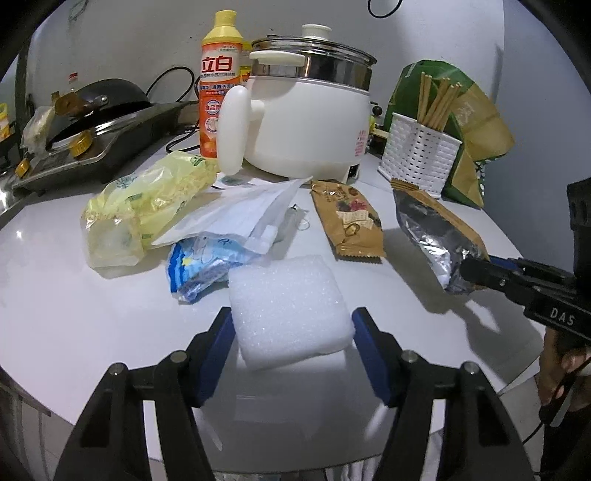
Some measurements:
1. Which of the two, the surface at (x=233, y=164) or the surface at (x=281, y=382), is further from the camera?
the surface at (x=233, y=164)
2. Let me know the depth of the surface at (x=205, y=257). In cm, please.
13.9 cm
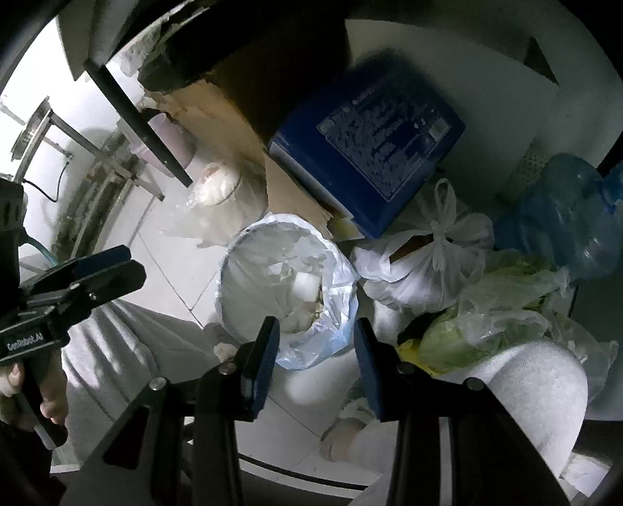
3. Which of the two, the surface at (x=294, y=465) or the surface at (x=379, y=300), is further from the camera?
the surface at (x=294, y=465)
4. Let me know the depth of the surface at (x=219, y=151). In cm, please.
71.6 cm
